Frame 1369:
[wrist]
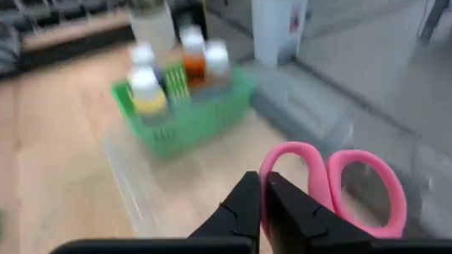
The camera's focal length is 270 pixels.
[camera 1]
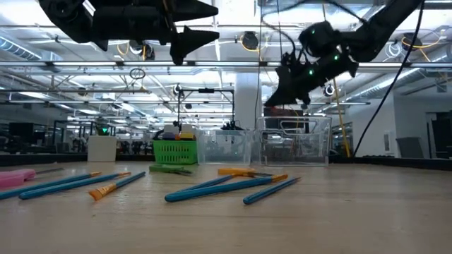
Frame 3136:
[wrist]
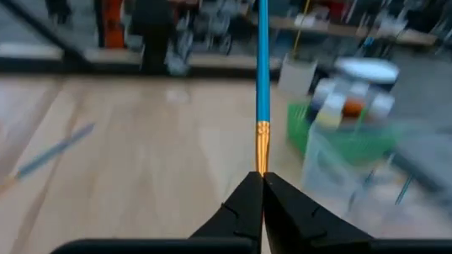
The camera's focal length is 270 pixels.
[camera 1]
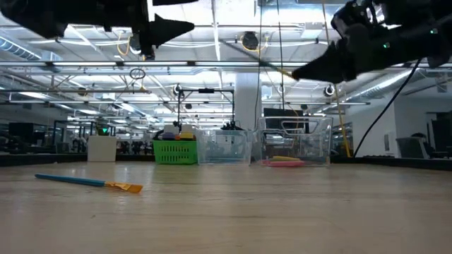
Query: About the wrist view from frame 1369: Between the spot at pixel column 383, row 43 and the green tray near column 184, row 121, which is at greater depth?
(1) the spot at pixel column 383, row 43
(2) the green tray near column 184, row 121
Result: (1)
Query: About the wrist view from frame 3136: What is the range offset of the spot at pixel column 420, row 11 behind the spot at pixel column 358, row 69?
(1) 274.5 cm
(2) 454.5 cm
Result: (1)
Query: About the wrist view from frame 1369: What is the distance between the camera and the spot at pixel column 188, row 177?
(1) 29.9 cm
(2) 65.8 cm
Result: (1)
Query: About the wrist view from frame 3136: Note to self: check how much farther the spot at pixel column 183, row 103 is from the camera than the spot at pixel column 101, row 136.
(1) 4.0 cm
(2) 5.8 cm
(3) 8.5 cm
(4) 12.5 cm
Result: (4)
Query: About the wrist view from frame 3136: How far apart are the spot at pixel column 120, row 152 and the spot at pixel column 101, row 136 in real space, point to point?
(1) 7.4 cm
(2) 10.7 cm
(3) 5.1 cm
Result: (3)
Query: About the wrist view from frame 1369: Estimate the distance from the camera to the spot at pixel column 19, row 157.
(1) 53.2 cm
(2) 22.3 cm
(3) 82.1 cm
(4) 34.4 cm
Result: (4)
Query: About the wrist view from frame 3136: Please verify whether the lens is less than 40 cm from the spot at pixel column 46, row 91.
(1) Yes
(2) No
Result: (2)
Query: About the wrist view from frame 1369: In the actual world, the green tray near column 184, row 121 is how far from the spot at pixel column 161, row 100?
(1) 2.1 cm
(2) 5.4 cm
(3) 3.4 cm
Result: (3)
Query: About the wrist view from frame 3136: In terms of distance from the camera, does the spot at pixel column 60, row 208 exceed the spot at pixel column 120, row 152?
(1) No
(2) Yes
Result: (1)
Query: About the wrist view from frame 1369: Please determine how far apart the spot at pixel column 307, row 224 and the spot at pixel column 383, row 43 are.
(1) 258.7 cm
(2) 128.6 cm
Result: (1)
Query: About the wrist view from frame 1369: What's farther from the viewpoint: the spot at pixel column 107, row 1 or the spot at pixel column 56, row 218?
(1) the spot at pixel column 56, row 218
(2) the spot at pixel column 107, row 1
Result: (2)
